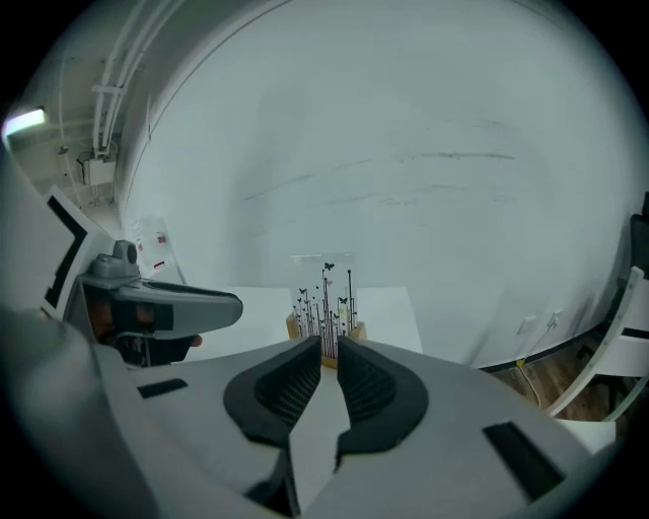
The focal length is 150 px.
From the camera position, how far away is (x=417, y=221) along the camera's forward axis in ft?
1.401

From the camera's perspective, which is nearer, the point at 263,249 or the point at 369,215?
the point at 369,215

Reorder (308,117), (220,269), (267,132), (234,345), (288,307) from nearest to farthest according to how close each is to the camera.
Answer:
(234,345) < (288,307) < (308,117) < (267,132) < (220,269)

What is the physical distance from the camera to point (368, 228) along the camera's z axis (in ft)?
1.592

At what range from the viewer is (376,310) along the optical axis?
274mm

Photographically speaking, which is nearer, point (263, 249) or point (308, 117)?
point (308, 117)

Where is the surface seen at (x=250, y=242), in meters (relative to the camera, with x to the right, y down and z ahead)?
(-0.350, -0.076, 0.669)

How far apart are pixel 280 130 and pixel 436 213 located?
604mm

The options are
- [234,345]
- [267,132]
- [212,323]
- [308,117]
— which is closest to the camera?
[212,323]

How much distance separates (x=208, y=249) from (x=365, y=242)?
2.993 ft

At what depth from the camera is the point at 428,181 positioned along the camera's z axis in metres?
0.376

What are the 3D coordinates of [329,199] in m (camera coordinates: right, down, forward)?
(0.010, -0.201, 0.492)

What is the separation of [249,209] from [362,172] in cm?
47.8

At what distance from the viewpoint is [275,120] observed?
436mm

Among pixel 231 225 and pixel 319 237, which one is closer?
pixel 319 237

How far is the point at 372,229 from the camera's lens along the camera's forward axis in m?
0.481

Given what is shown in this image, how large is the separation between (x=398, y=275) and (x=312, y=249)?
324mm

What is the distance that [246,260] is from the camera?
0.718 metres

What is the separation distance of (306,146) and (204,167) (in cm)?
60.2

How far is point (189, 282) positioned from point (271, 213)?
3.887 feet

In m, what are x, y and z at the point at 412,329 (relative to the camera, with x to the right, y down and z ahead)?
(0.137, 0.113, 0.212)

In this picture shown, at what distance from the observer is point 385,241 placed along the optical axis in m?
0.482

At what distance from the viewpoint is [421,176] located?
0.378 metres
